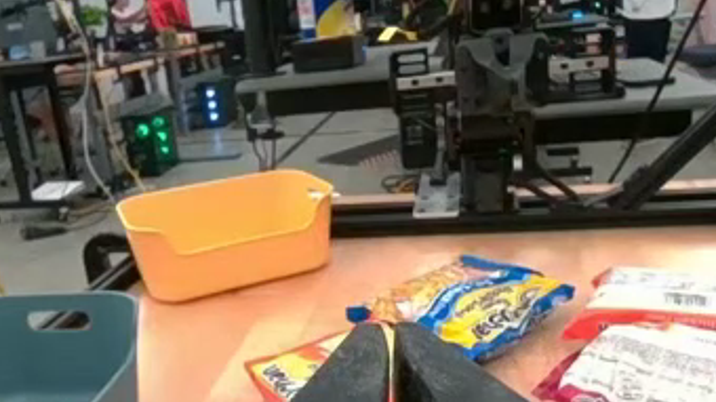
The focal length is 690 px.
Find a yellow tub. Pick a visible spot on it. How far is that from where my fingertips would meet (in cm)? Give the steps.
Where the fingertips would meet: at (397, 363), depth ≈ 11.0 cm
Yellow tub: at (260, 247), depth ≈ 64.0 cm
Forward = object depth - fingertip depth = 64.0 - 11.0 = 53.0 cm
Right of the fingertips ≈ -7.9 cm
Down from the fingertips ≈ -1.6 cm
Straight-line distance = sqrt(forward^2 + right^2 + down^2) = sqrt(53.0^2 + (-7.9)^2 + (-1.6)^2) = 53.6 cm
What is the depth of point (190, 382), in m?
0.495
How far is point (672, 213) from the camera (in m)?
0.700
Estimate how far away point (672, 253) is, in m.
0.634
